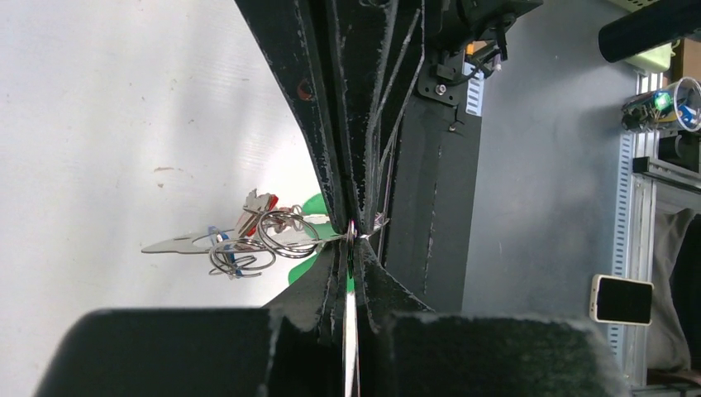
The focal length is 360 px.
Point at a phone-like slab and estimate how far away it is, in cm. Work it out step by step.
Position in the image: (620, 300)
Endpoints: (618, 325), (624, 278)
Span in the image = √((624 − 618)² + (325 − 278)²) = 47 px
True span ≈ 8.2 cm
Distance = focal length × true span ÷ span in the image = 360 × 8.2 ÷ 47 = 62.8 cm
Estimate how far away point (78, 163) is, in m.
0.325
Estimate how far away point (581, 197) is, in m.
0.609
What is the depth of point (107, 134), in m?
0.334
